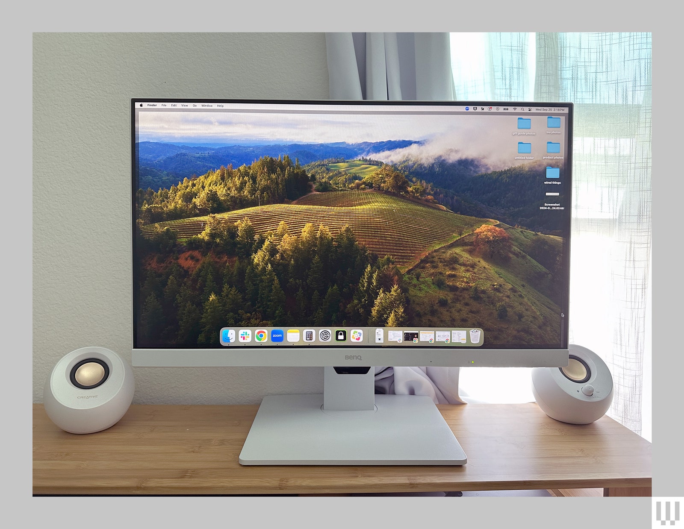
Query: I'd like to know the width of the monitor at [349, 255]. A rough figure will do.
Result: 59 cm
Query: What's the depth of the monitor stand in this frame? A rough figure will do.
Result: 78 cm
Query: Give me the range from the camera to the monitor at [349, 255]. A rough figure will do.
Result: 76 cm
